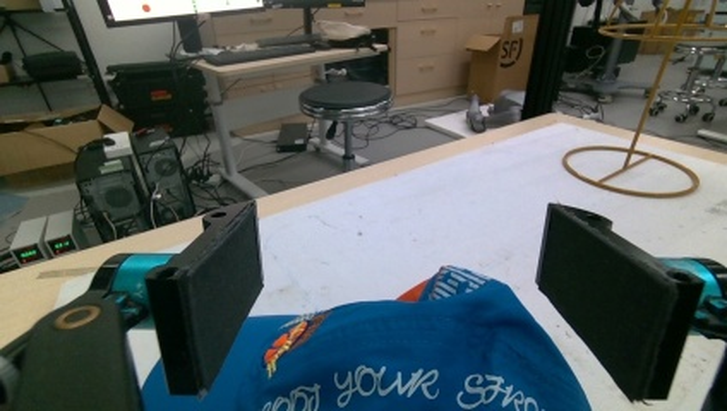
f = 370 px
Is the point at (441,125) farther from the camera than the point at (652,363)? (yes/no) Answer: Yes
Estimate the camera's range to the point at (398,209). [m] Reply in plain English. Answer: Somewhere near 0.44 meters.
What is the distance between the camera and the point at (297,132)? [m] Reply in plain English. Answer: I'd say 2.42 meters.
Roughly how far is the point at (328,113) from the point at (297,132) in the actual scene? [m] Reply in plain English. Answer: 1.33 meters or so.
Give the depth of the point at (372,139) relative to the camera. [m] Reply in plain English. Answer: Maybe 2.41 meters.
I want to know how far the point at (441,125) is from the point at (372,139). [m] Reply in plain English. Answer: Just about 0.50 meters.
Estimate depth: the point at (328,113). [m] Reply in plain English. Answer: Maybe 1.15 meters.
